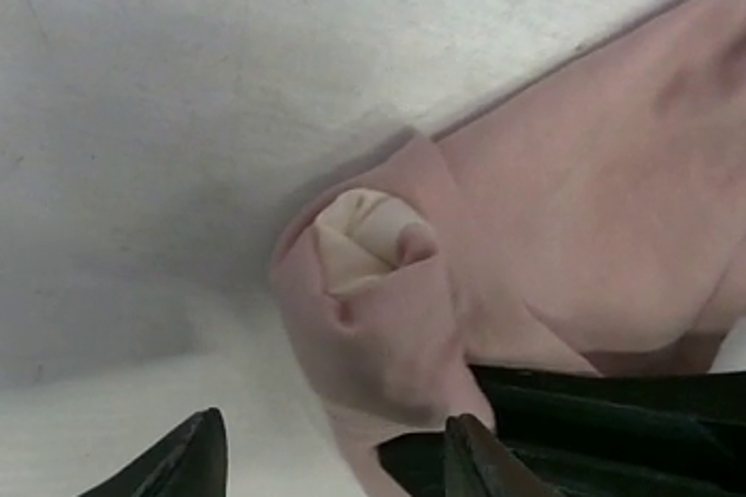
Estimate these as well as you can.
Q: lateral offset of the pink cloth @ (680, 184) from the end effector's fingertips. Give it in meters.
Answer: right 0.067
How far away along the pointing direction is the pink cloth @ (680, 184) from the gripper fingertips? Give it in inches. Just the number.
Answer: 1.9
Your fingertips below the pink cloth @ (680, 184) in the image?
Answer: yes
